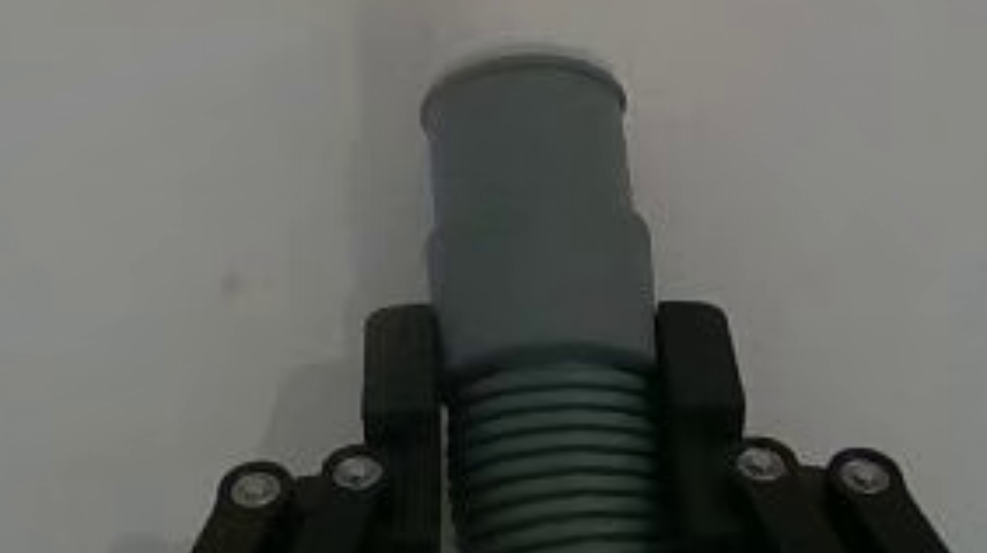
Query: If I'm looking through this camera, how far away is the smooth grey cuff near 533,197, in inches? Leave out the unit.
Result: 6.4
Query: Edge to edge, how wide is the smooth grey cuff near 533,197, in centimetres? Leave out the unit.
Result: 2.4
